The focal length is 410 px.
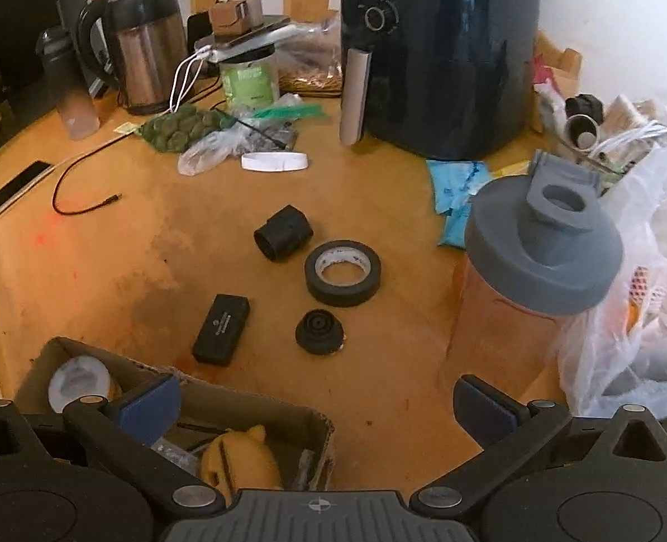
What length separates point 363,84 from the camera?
1.571 feet

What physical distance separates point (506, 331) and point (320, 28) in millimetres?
729

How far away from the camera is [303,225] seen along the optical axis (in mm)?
419

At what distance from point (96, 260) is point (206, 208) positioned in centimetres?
15.1

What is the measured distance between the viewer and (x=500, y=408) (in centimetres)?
10.2

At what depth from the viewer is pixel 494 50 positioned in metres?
0.441

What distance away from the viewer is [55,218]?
0.511m

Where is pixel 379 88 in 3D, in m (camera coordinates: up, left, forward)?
(0.247, -0.063, 0.527)

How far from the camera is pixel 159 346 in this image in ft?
1.184

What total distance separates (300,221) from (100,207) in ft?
1.028

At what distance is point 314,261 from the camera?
40.4 cm

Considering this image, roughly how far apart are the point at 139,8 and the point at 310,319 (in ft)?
2.133

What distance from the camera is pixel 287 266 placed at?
0.426 metres

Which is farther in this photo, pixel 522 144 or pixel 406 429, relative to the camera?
pixel 522 144

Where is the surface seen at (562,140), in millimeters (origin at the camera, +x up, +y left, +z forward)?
(150, -264, 414)

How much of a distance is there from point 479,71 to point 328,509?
52.5cm

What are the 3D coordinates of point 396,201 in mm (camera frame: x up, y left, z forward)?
(82, -75, 494)

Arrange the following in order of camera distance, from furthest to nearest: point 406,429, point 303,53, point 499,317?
point 303,53 → point 406,429 → point 499,317

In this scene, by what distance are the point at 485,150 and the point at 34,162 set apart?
779 millimetres

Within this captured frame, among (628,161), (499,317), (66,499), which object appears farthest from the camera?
(628,161)

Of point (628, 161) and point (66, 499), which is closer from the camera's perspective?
point (66, 499)

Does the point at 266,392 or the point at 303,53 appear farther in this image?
the point at 303,53

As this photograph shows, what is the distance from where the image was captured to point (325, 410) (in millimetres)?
317
